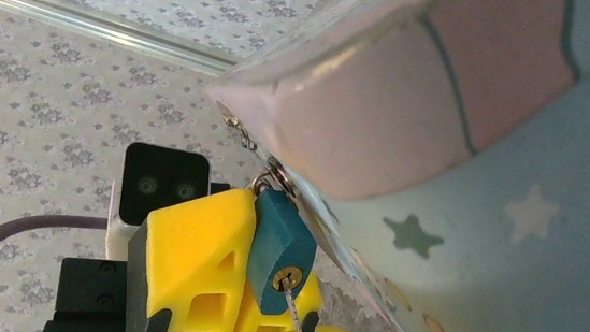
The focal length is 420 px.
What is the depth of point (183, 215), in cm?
12.4
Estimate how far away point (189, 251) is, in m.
0.115
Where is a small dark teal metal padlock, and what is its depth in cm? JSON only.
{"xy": [284, 246], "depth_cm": 10.5}
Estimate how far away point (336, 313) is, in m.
0.322
